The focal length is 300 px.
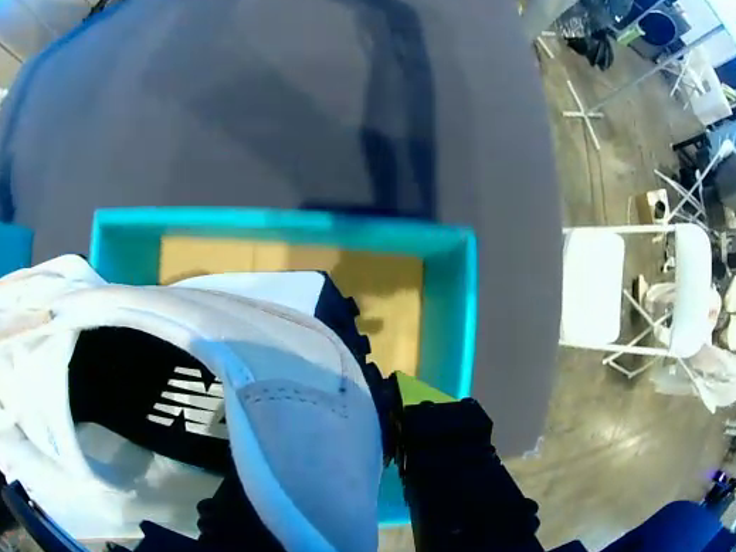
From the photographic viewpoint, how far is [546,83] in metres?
1.267

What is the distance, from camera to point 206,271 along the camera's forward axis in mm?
349

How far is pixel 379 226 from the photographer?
0.781ft

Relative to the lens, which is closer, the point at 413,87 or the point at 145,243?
the point at 145,243

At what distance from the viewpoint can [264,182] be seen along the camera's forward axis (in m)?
0.361

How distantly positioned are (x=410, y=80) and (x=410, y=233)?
0.296 m

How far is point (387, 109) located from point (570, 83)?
1.858 metres

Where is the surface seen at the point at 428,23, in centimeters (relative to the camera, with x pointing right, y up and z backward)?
(10.9, 44.5, -38.4)

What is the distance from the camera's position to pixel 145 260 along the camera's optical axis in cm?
30.8

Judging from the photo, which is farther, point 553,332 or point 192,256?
point 553,332

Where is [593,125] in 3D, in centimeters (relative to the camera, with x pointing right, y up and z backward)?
(141.6, 91.2, -129.9)

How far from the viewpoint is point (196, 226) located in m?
0.242

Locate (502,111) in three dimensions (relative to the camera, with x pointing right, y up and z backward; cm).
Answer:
(21.8, 26.2, -39.5)

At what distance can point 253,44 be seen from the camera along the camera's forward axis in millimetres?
356

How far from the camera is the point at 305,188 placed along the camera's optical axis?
1.202 ft

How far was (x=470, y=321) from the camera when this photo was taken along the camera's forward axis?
242 mm

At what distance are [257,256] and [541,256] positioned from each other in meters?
0.401

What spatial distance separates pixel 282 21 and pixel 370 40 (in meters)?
0.161

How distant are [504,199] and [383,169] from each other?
18.0 centimetres

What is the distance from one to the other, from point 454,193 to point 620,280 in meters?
0.937

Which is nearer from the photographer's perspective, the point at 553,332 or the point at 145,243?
the point at 145,243
